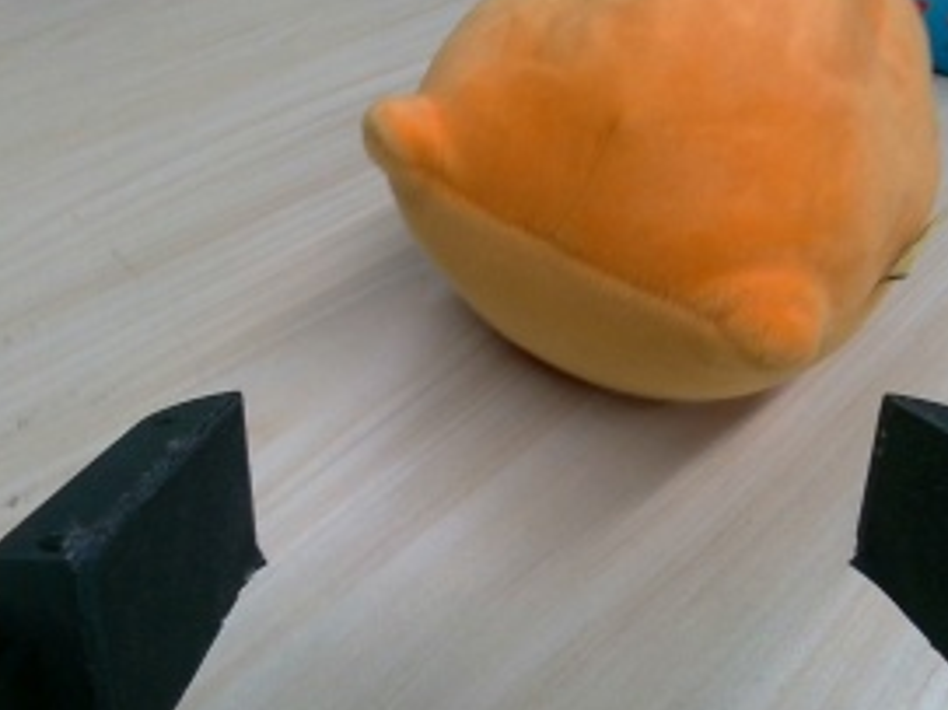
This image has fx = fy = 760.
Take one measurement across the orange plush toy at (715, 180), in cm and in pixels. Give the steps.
True size ≈ 12.4 cm
Endpoints: (390, 180), (935, 180)
Apparent size = 935 − 390 = 545 px
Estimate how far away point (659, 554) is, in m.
0.183
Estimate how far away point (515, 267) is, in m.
0.167
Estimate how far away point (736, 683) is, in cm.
16.4
